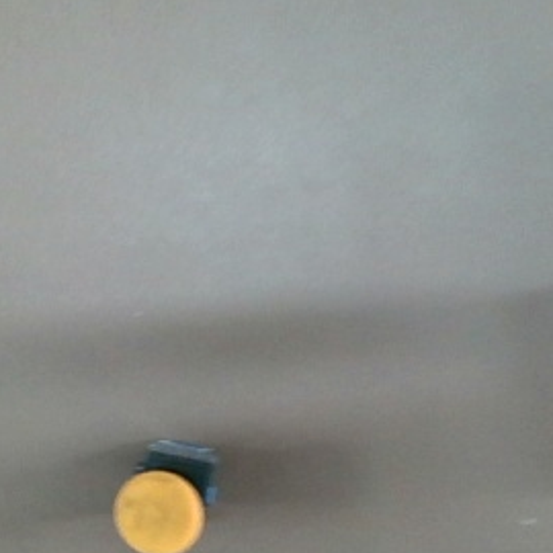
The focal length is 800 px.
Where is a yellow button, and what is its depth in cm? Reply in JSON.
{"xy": [156, 508], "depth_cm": 34.7}
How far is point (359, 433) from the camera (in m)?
0.42
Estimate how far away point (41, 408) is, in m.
0.43
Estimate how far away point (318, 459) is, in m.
0.42
